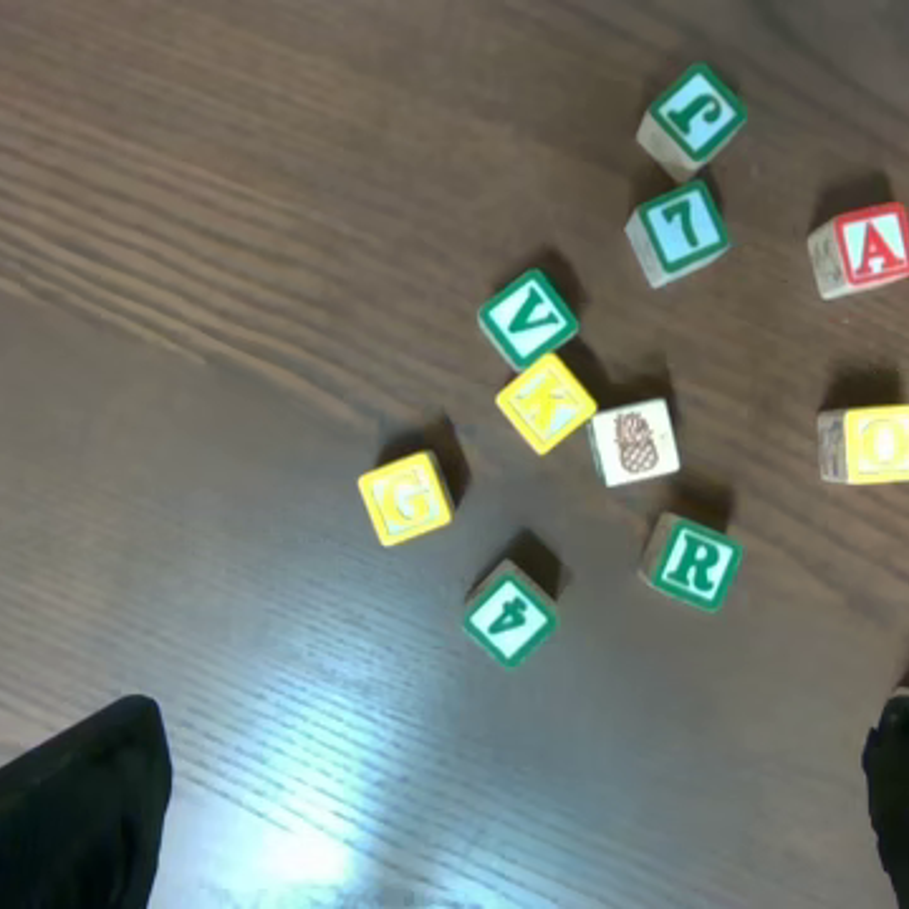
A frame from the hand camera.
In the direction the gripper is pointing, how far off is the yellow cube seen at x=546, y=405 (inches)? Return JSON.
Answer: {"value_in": 9.1}
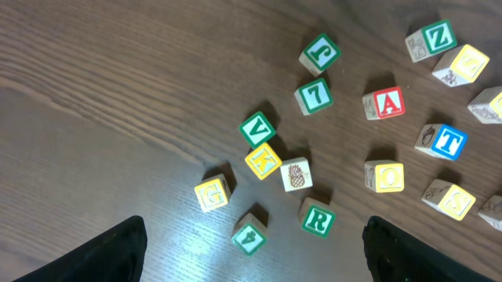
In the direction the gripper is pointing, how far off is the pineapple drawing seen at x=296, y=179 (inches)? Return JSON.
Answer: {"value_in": 6.2}
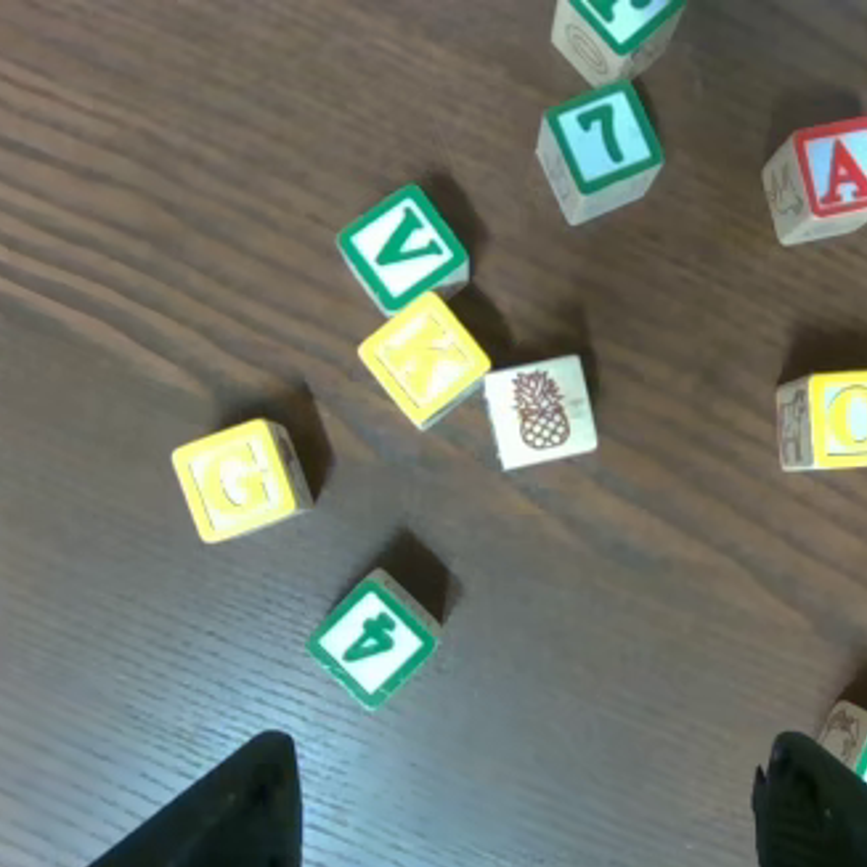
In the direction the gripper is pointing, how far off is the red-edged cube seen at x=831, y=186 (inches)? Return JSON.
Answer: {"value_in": 8.4}
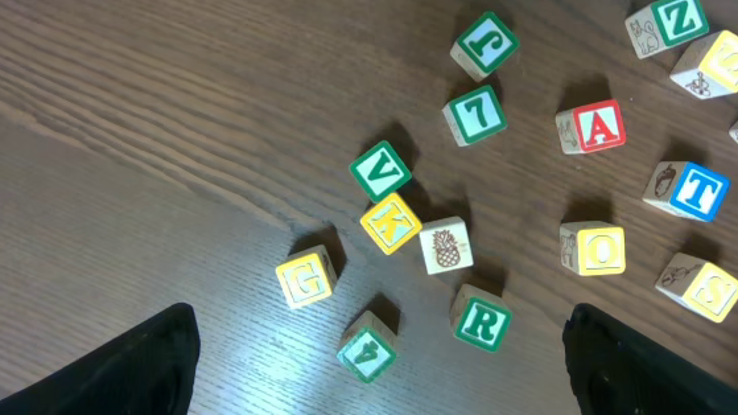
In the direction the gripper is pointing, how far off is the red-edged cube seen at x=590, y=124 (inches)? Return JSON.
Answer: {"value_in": 7.4}
